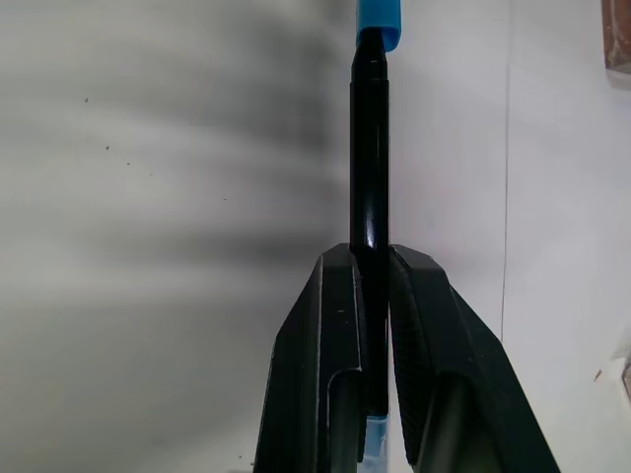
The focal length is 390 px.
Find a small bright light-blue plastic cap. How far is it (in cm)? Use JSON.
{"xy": [376, 14], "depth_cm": 9.8}
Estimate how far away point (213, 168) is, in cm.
13.8
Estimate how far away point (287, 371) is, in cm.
6.2
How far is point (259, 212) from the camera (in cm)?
14.6
